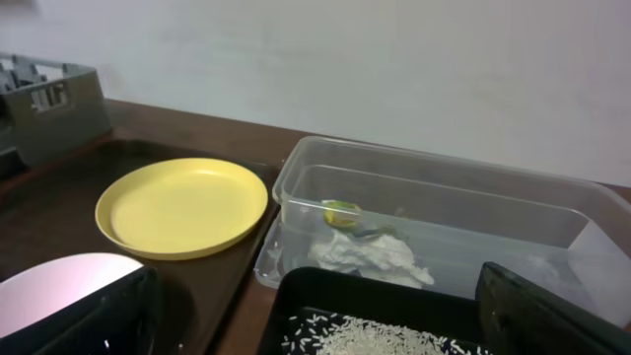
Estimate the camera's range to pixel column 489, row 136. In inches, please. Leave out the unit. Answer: 21.8
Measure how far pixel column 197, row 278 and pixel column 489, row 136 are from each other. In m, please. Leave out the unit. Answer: 0.514
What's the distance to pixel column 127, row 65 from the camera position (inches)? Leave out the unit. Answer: 25.0
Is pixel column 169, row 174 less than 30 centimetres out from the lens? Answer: No.
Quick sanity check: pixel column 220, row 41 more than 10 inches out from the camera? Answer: Yes.
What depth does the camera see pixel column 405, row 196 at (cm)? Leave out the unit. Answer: 36.6
